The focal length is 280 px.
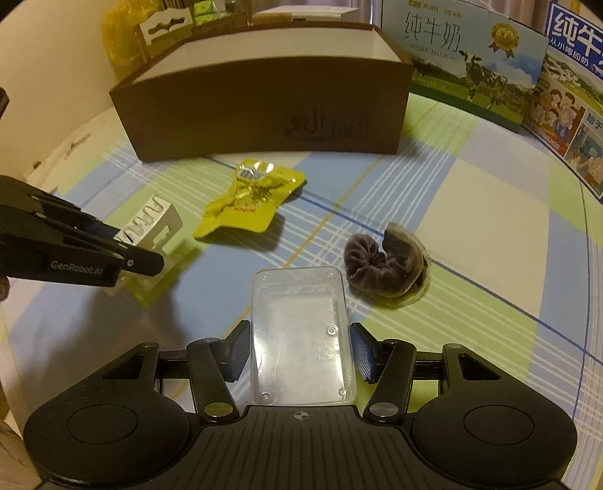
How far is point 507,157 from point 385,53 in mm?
227

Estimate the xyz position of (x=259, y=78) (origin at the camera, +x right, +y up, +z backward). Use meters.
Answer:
(-0.041, 0.180, -0.235)

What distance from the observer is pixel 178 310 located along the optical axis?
208mm

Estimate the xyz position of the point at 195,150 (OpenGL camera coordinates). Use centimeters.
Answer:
(-13.2, 13.7, -31.5)

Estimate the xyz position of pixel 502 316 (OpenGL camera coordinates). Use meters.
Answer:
(0.169, -0.046, -0.189)

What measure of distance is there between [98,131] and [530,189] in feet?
5.33

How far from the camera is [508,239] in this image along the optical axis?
230 mm

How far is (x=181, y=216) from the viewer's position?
0.876 ft

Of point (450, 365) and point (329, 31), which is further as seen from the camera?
point (329, 31)

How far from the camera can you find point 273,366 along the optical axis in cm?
12.3

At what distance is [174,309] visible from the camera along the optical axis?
0.683 ft

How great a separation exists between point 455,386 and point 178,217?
215mm

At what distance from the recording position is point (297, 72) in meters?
0.23

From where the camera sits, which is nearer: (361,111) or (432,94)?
(361,111)

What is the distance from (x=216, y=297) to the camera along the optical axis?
0.702 feet

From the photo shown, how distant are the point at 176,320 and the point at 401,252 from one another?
0.18 meters

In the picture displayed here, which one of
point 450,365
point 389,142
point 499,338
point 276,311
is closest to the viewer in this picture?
point 450,365

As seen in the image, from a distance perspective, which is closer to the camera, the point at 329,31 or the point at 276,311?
the point at 276,311

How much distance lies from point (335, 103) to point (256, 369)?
0.26 meters

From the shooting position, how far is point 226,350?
101 mm

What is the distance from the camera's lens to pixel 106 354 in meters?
0.18

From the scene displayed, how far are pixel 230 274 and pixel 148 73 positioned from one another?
331mm

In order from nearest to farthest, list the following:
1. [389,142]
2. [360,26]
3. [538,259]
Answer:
[538,259] → [389,142] → [360,26]
